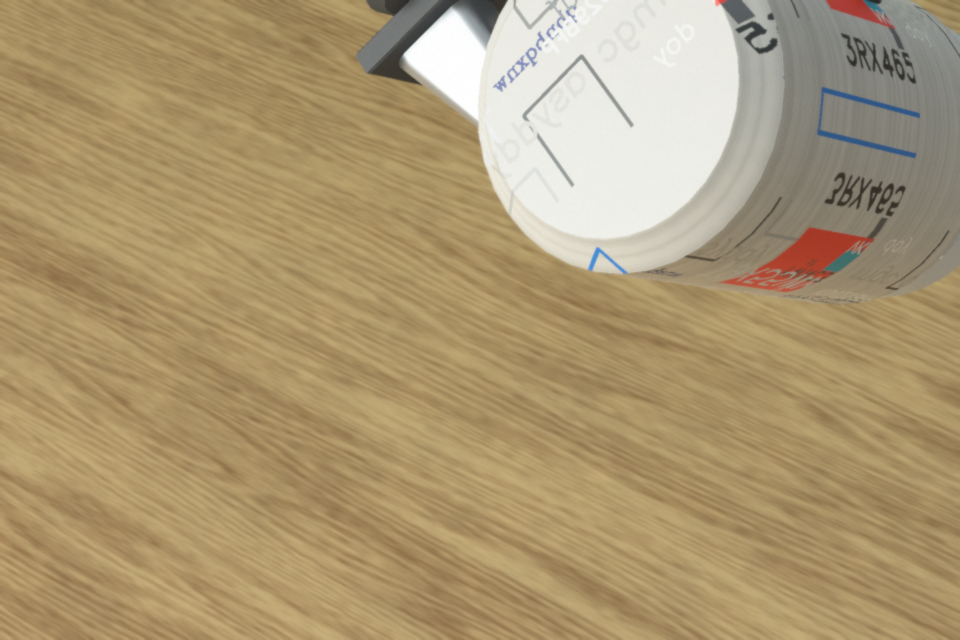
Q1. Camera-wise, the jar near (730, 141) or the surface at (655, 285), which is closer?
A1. I'd say the jar near (730, 141).

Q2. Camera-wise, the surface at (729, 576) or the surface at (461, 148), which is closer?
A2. I'd say the surface at (729, 576).

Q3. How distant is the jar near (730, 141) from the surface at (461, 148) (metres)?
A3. Roughly 1.34m.

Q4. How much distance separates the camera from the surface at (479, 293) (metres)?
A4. 1.80m from the camera.

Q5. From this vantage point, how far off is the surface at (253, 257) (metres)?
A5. About 1.88m.

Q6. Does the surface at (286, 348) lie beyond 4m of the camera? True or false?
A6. False.

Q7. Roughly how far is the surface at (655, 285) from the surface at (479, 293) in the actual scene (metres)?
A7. Approximately 0.11m.

